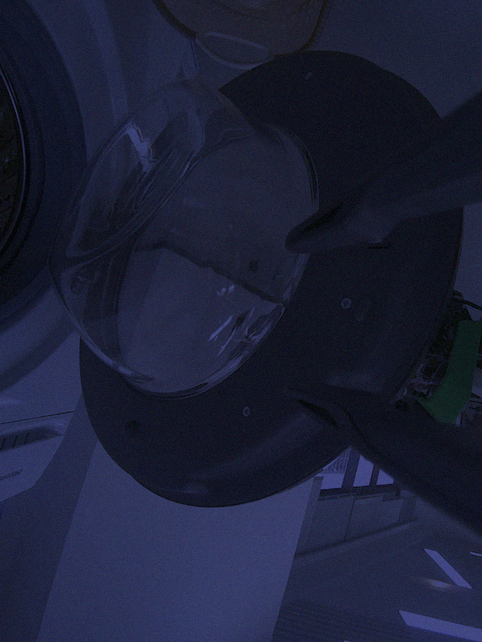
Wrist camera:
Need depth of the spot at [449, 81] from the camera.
roughly 20.6 inches
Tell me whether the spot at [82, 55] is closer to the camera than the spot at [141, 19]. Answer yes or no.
yes
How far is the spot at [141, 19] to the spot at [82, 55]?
roughly 4.9 inches
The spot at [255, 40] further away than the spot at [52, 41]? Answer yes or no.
yes
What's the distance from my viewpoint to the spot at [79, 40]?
roughly 14.2 inches
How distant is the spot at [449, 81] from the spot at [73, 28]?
roughly 21.6 inches
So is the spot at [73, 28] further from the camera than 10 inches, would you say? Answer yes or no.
yes
